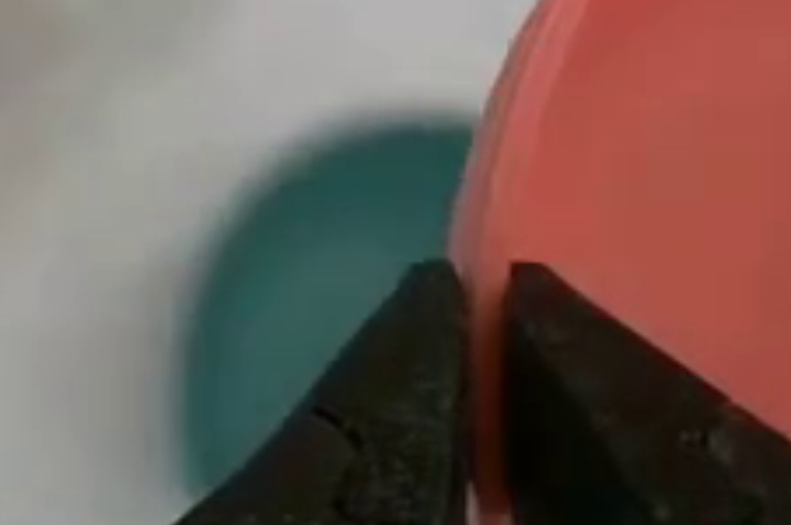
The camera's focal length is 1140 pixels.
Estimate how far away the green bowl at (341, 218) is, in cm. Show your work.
Physical size ≈ 13.4 cm
Edge pixels: (179, 399), (443, 124)
Size in the image = √((443 − 179)² + (399 − 124)²) = 381 px
Depth = focal length × physical size / size in the image = 1140 × 13.4 / 381 = 40.1 cm
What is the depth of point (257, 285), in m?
0.370
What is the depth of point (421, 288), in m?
0.098
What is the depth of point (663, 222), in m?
0.138
